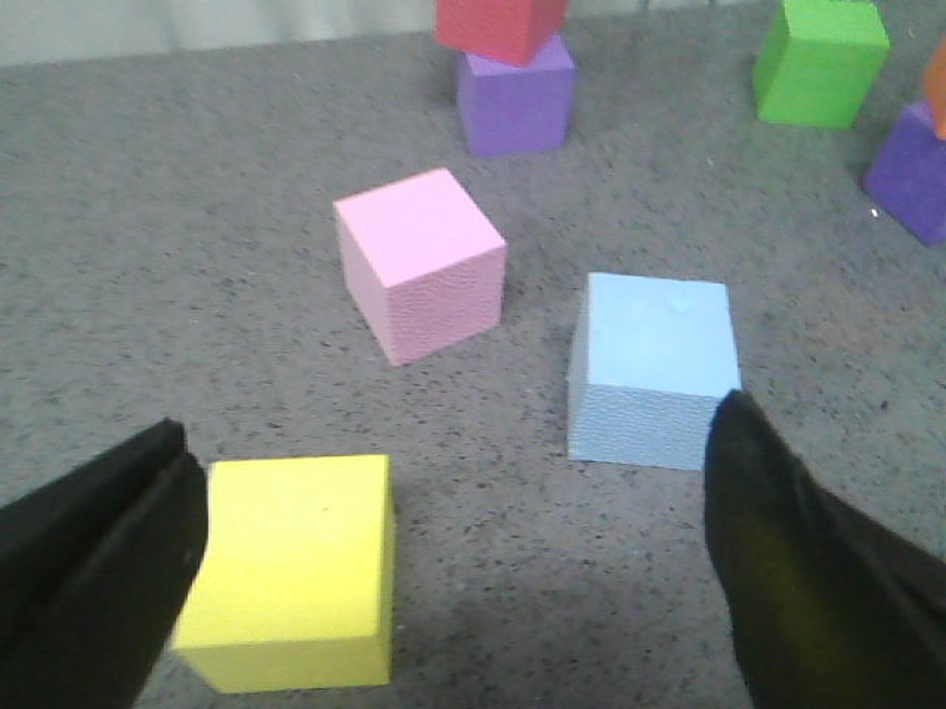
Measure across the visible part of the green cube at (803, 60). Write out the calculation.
Physical size ~ 7.8 cm
Edges: (758, 56), (879, 67)
Size in the image = sqrt((879 - 758)**2 + (67 - 56)**2) = 121 px
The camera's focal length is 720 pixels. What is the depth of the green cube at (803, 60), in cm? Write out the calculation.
Depth = focal length * physical size / size in the image = 720 * 7.8 / 121 = 46.4 cm
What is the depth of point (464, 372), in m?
0.354
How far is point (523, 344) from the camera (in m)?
0.366
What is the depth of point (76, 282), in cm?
38.7
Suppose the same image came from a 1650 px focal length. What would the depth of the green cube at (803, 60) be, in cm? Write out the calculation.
Depth = focal length * physical size / size in the image = 1650 * 7.8 / 121 = 106.4 cm
